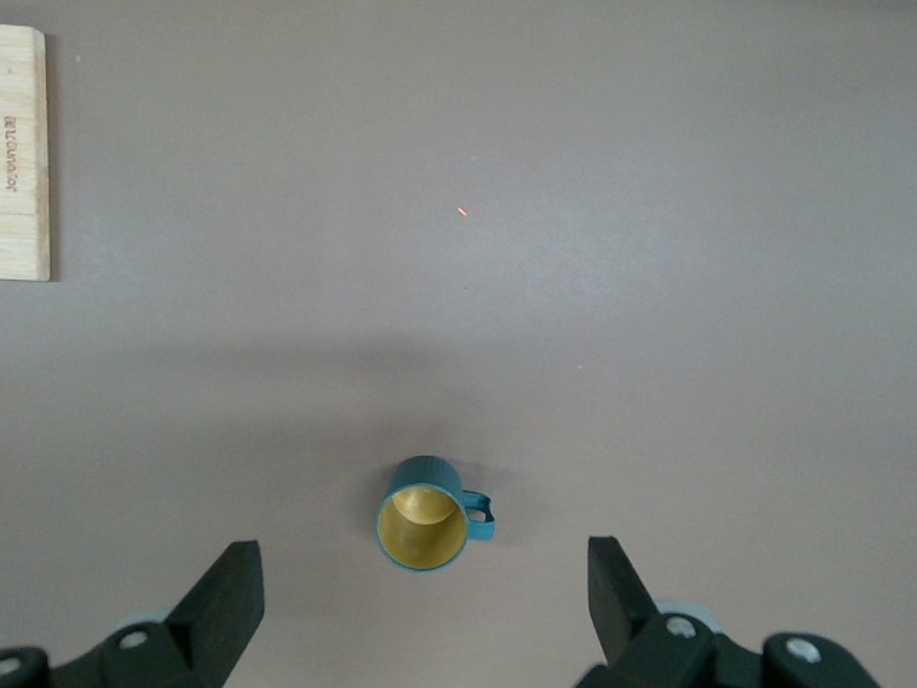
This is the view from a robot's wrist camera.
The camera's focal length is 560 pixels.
how far till the fingertips are even with the cup @ (426, 513)
[millimeters] Format: JSON
Answer:
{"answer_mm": 395}
